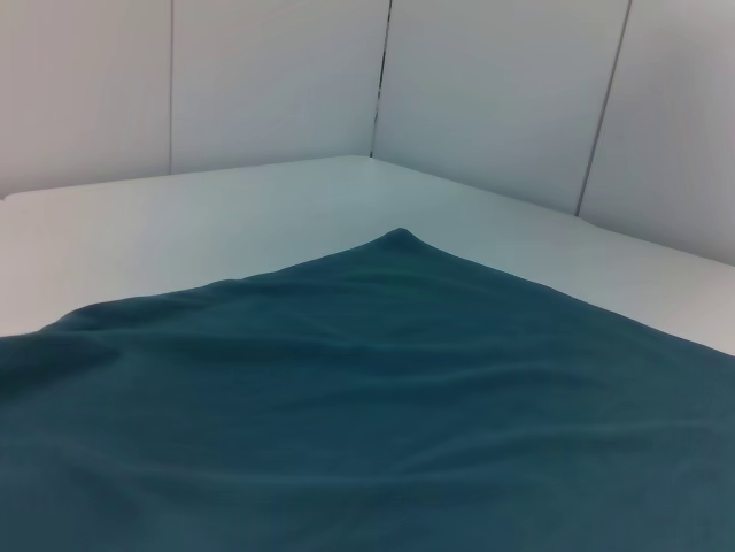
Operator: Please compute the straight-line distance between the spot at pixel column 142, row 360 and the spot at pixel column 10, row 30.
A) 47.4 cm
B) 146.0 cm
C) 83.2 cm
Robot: A
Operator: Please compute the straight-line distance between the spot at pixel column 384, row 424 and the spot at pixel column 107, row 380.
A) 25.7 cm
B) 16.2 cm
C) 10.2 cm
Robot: B
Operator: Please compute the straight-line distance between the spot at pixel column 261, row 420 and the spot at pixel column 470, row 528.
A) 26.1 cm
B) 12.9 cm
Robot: B
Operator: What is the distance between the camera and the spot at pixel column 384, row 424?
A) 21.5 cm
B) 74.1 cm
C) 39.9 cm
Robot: C
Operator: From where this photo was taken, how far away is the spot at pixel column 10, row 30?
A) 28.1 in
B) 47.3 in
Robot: A
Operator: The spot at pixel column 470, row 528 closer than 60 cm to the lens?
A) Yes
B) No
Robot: A
